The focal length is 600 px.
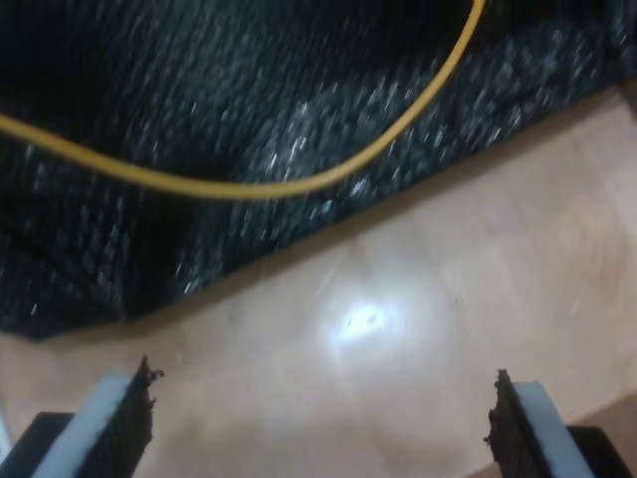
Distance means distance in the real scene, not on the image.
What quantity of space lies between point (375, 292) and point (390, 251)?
0.026 metres

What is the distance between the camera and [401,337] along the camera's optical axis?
34.7 cm

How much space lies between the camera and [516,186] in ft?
1.192

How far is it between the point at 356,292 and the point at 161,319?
0.370 feet

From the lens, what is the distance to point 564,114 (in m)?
0.372

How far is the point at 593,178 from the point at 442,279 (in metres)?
0.110

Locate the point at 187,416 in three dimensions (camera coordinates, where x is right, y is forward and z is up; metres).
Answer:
(-0.076, 0.337, -0.100)

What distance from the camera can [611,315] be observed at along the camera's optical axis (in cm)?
35.2

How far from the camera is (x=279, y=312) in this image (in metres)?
0.348

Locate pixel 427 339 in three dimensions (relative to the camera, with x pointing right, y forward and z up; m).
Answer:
(0.058, 0.347, -0.059)

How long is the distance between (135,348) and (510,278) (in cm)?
21.8

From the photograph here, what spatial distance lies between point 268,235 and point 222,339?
2.59 inches

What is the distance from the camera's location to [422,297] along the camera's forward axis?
35.1cm

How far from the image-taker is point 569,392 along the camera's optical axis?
1.129 feet

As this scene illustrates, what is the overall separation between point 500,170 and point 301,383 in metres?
0.172

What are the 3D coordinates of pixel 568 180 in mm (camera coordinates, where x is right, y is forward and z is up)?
(145, 365, 33)

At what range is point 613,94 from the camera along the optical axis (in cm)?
37.4

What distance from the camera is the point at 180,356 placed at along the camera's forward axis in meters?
0.343
